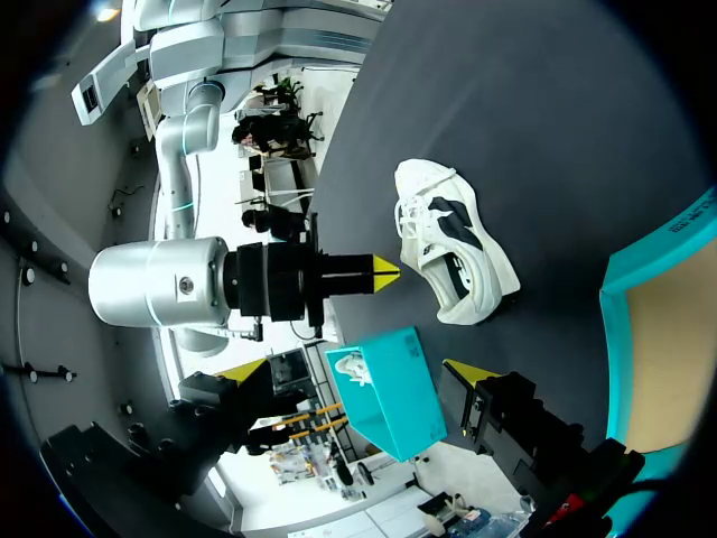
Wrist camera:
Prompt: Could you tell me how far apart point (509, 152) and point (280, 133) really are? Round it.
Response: 11 feet.

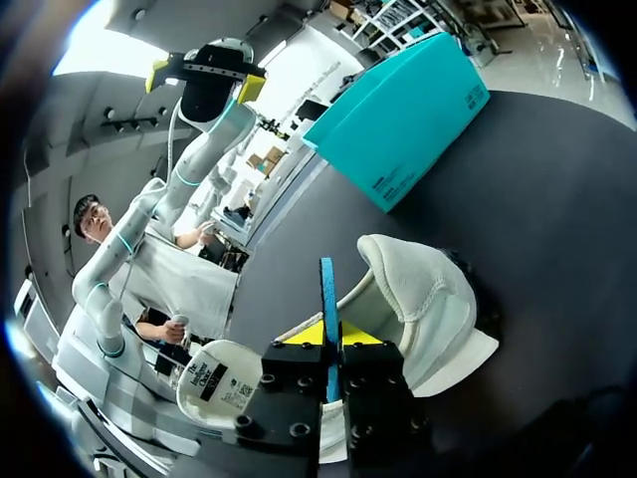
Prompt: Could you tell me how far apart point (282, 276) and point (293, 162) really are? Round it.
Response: 4 feet.

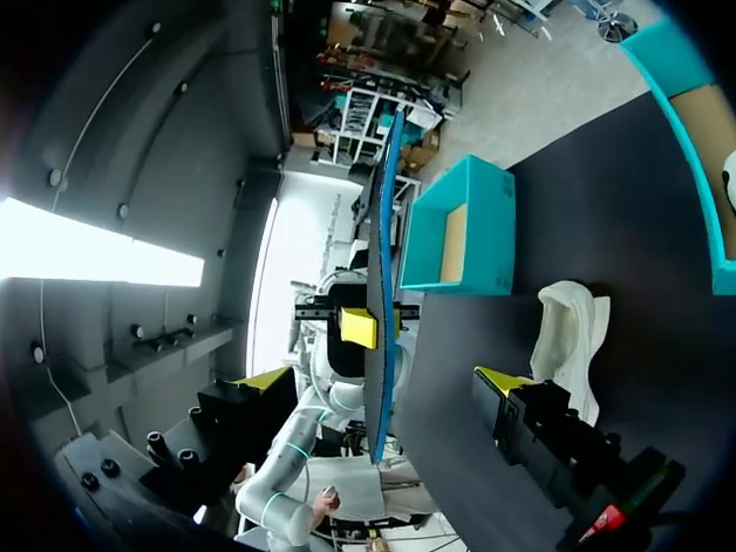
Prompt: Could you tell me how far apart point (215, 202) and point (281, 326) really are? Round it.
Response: 9 feet.

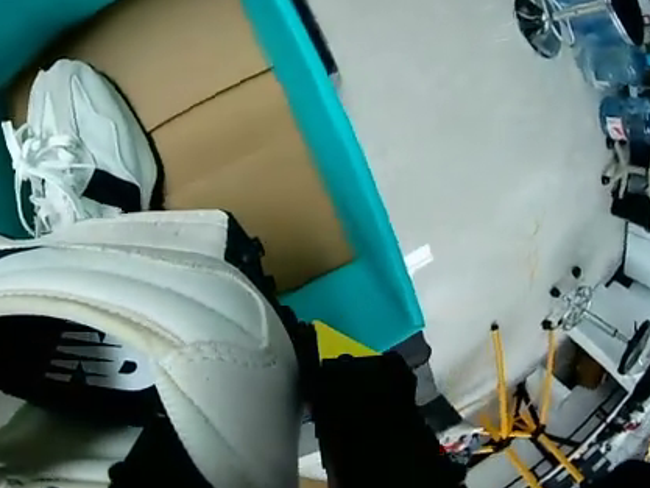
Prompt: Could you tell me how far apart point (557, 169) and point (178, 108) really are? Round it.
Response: 6 feet.

